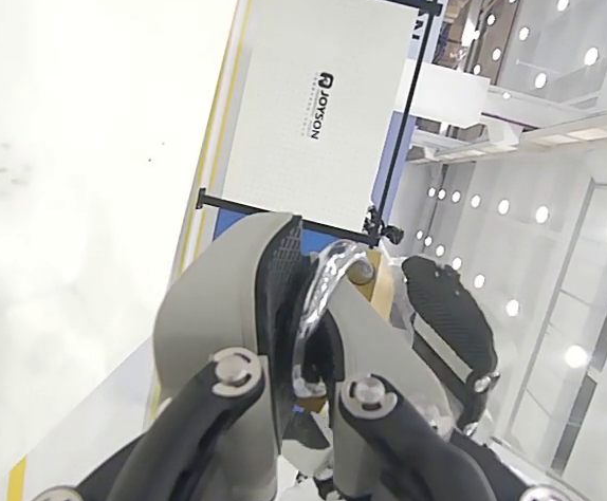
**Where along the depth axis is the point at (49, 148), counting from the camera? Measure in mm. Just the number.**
328

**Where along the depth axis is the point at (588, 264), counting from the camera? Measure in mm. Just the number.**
9315

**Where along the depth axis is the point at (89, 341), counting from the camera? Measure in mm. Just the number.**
508

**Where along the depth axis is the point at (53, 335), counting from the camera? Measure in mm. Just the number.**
417

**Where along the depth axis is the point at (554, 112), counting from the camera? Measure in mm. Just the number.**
9292

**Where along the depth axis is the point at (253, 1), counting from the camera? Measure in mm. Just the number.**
3121

